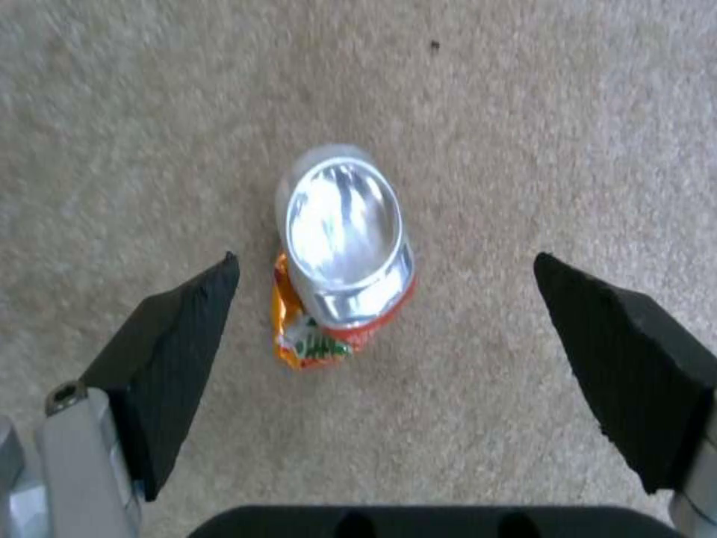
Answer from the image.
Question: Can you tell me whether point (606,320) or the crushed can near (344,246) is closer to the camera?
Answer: It looks like point (606,320) is nearer.

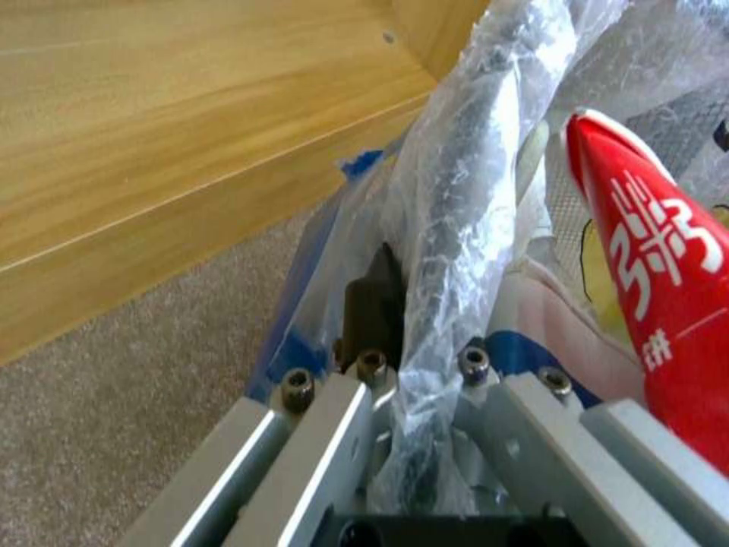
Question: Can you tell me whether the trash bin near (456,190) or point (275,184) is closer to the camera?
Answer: It looks like the trash bin near (456,190) is nearer.

